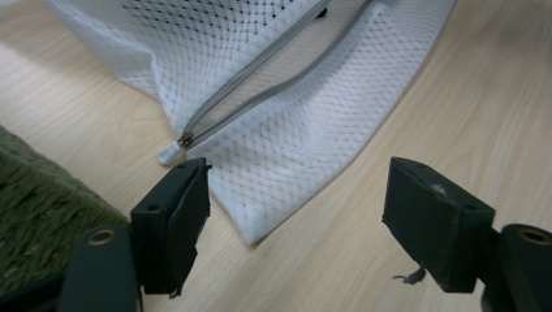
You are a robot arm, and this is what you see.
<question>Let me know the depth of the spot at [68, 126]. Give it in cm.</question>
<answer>19cm from the camera.</answer>
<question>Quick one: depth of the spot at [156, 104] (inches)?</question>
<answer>8in from the camera.</answer>
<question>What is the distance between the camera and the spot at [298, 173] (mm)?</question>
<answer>Roughly 177mm.</answer>
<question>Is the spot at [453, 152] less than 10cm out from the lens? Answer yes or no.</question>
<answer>no</answer>
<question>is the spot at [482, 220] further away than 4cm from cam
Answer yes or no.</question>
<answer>yes</answer>
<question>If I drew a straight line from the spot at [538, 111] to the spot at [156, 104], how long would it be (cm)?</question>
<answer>The distance is about 29cm.</answer>
